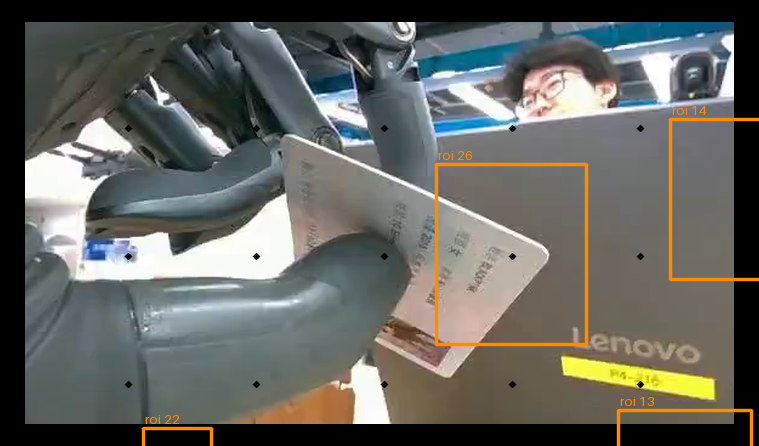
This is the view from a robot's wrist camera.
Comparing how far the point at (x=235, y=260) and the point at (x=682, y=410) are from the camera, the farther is the point at (x=235, y=260).
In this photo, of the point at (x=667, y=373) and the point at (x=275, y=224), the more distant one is the point at (x=275, y=224).
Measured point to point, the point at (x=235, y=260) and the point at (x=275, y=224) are 8.1 centimetres apart.
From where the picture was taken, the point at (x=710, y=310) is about 21.5 centimetres away.
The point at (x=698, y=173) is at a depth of 20.1 centimetres.
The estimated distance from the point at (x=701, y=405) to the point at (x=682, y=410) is 0.9 centimetres.
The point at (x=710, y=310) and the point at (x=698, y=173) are 6.0 centimetres apart.
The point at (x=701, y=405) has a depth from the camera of 23.0 centimetres.
